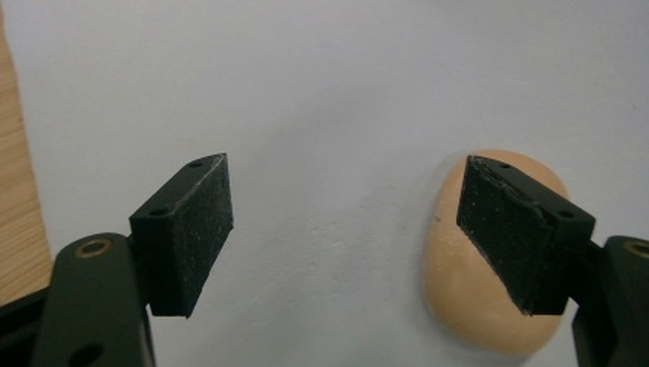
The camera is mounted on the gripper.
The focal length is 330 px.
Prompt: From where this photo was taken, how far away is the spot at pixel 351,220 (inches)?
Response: 6.7 inches.

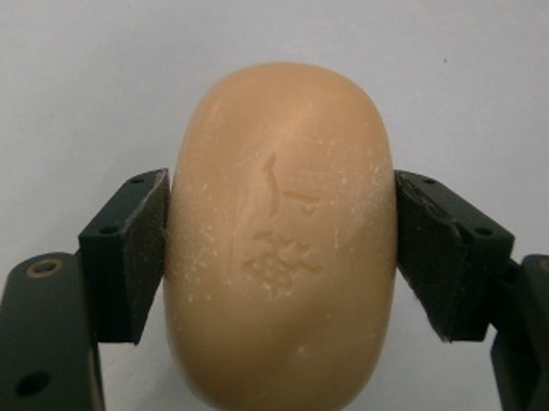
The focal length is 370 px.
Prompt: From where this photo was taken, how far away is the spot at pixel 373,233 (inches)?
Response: 3.5 inches.

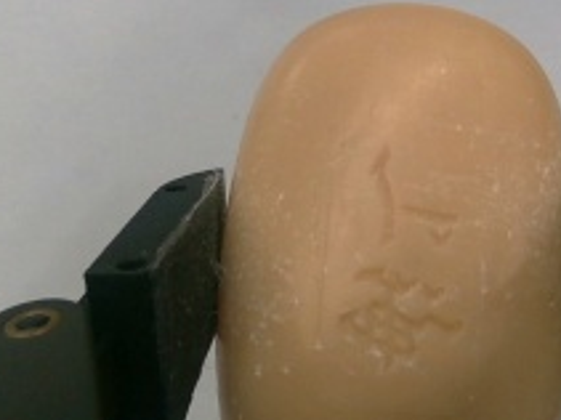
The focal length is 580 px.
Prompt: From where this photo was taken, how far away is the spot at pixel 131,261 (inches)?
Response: 3.0 inches.

